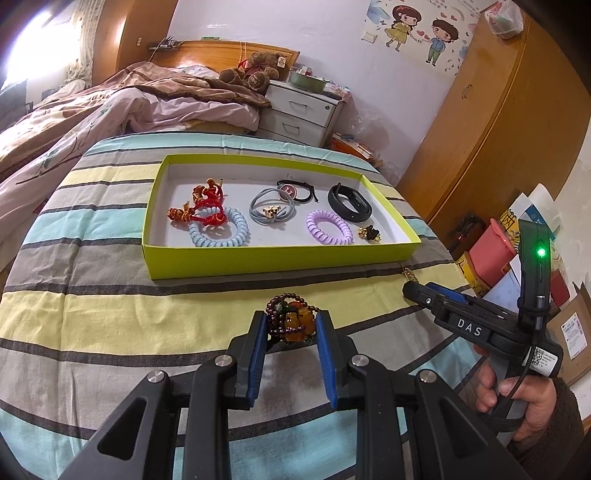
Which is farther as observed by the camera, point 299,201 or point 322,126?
point 322,126

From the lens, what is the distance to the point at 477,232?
0.783 m

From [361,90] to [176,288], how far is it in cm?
169.4

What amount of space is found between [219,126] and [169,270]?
0.968 m

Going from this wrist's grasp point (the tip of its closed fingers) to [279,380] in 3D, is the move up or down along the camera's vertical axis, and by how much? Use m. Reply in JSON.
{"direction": "down", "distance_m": 0.043}

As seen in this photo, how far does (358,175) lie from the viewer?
1.066ft

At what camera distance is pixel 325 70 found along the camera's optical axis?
3.890 ft

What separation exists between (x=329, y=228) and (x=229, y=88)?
123.9 cm

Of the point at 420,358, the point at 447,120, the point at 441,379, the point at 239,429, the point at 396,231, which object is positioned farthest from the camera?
the point at 447,120

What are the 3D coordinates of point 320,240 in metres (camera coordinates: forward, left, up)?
(0.227, -0.027, 0.018)

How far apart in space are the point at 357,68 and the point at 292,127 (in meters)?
0.742

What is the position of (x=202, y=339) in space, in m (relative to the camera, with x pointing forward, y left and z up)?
(0.132, 0.059, -0.052)

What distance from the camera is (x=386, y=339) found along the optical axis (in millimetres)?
175

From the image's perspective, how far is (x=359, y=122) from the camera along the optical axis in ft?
4.378

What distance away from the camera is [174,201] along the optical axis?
20.7cm

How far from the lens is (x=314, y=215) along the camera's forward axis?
244 mm

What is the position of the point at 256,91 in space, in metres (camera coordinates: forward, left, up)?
(1.003, 0.201, 0.928)

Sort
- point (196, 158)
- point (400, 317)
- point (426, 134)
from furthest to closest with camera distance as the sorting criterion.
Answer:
point (426, 134)
point (196, 158)
point (400, 317)

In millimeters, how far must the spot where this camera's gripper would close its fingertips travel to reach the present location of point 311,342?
38

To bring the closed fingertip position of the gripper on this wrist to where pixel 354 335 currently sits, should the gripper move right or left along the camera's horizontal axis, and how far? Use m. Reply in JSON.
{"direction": "right", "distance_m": 0.050}

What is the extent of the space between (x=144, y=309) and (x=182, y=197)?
133 millimetres

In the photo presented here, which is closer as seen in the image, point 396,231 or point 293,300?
point 293,300

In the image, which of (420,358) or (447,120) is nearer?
(420,358)

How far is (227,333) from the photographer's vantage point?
14.1cm

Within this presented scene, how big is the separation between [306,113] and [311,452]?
4.269ft

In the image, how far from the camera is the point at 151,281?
0.472 feet

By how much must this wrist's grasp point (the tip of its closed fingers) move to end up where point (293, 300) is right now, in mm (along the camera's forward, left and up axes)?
(1, -1, 10)
